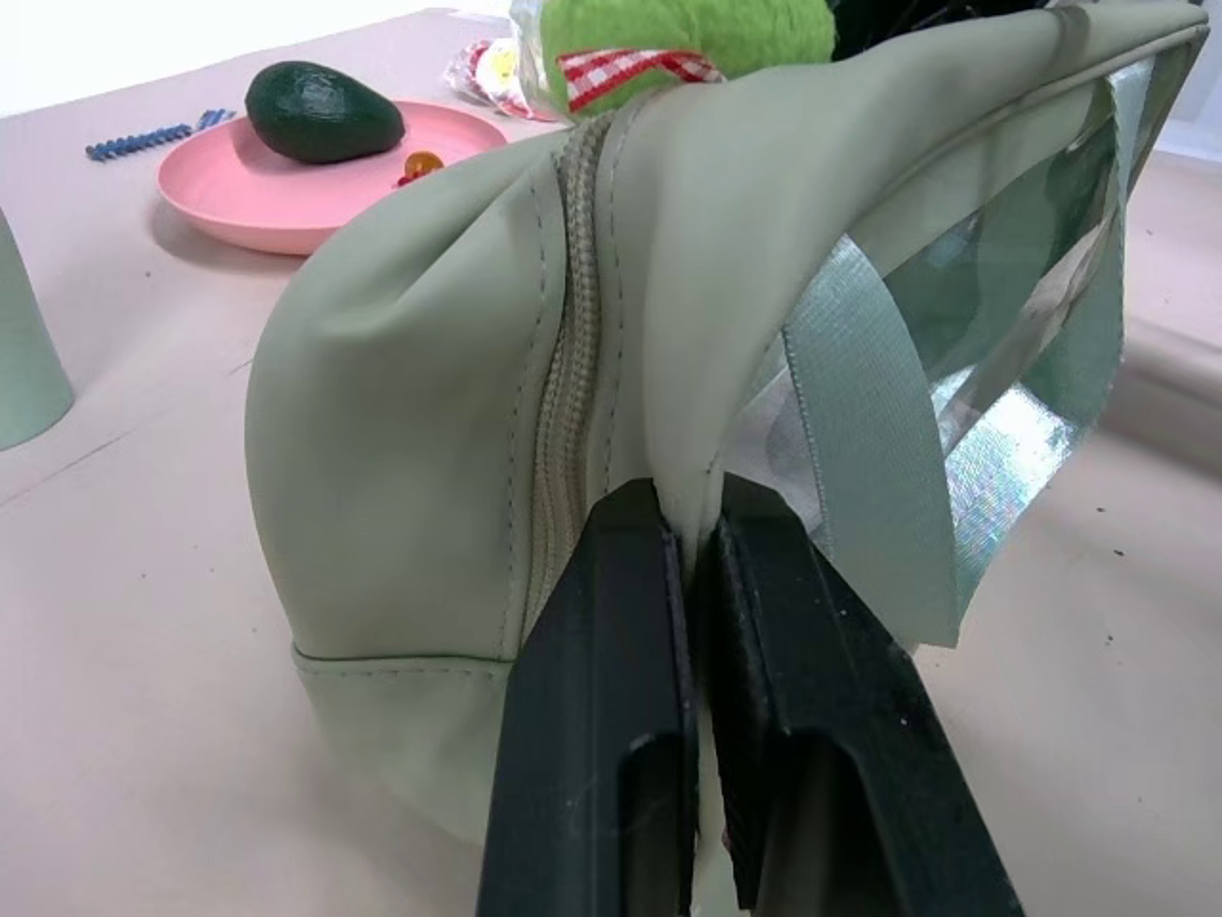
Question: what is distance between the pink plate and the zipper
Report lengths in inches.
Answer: 16.0 inches

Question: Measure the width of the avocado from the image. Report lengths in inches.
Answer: 2.2 inches

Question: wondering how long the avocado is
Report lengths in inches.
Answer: 3.3 inches

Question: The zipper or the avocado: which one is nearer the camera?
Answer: the zipper

